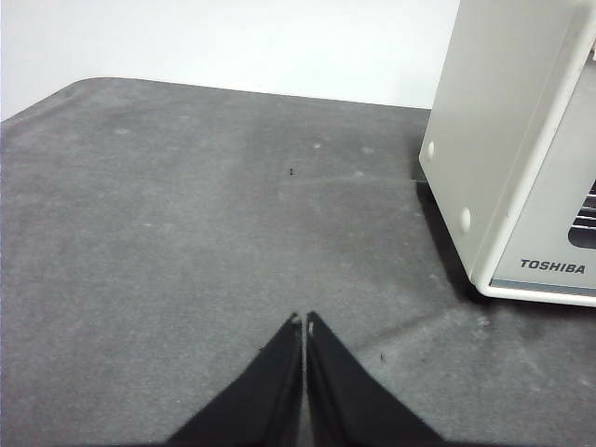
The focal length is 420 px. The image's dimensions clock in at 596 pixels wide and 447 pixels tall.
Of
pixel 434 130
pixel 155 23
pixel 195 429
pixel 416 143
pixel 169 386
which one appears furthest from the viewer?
pixel 155 23

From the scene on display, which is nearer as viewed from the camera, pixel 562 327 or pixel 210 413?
pixel 210 413

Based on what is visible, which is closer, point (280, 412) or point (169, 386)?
point (280, 412)

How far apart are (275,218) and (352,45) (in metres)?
0.386

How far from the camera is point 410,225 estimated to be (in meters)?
0.390

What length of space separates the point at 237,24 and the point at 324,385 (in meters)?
0.643

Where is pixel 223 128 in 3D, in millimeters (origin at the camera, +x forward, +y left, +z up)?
(544, 104, 122)

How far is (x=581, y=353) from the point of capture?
27.8cm

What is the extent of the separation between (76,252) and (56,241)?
23mm

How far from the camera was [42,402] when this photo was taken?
0.216 metres

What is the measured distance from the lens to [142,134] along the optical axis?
506 millimetres

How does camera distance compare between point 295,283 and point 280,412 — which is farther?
point 295,283

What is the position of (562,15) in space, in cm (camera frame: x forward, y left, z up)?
(20.2, -12.3, 10.0)

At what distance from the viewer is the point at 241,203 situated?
395 mm

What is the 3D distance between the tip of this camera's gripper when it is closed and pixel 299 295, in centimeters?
17.7

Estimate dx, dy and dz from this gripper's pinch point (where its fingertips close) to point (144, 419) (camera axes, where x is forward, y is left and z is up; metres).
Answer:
(0.091, 0.082, -0.069)

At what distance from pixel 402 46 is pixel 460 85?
0.343 metres

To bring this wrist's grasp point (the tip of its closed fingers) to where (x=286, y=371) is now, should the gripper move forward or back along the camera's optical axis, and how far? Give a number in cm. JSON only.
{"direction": "back", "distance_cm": 3.7}

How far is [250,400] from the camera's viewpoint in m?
0.077

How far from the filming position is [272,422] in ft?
0.234

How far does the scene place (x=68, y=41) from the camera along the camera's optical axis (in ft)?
2.106

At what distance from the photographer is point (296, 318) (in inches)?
10.94

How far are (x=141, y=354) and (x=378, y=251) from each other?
19.6 cm

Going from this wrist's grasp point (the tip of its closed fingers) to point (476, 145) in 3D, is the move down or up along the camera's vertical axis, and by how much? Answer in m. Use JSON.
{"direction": "up", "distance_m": 0.084}

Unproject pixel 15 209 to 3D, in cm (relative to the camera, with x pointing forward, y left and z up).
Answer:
(35.4, 24.1, 1.2)

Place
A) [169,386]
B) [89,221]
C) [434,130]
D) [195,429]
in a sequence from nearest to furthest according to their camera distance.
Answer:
[195,429] → [169,386] → [89,221] → [434,130]

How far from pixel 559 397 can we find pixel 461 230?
11.8cm
